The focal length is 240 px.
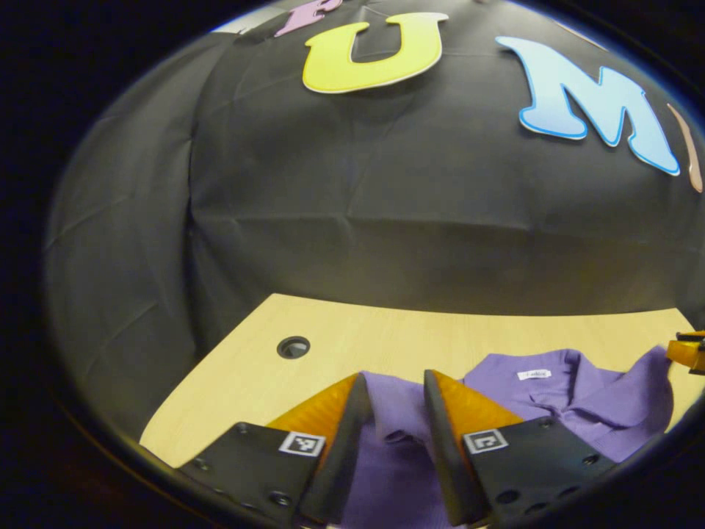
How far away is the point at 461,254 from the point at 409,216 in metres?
0.116

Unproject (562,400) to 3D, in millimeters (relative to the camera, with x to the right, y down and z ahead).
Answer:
(274, 215, 167)

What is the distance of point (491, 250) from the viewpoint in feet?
1.127

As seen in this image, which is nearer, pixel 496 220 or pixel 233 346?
pixel 496 220

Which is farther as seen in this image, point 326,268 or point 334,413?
point 326,268

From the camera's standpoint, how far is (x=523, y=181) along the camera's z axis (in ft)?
0.870

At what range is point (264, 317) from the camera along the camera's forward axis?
481 millimetres

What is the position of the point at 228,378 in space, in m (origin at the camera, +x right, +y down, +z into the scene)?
(-0.221, 0.210, 0.314)

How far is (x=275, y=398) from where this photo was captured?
0.278m

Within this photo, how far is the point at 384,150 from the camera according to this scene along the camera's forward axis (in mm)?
309

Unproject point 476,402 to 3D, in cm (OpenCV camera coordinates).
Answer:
(5.8, 8.0, 8.6)

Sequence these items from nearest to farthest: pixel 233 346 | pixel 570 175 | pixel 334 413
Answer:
pixel 334 413, pixel 570 175, pixel 233 346

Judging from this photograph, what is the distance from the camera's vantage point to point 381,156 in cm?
31.7

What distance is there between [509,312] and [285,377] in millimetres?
439

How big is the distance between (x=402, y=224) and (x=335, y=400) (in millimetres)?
323

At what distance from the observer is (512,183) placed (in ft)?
0.899

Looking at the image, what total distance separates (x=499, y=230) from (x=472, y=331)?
209 mm

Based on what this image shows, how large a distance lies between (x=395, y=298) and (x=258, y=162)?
0.415 m

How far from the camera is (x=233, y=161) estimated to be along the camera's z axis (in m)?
0.417

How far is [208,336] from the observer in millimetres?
860

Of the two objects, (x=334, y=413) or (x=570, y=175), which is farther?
(x=570, y=175)

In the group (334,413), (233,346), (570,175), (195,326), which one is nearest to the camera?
(334,413)

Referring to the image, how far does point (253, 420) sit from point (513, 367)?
38.7 centimetres
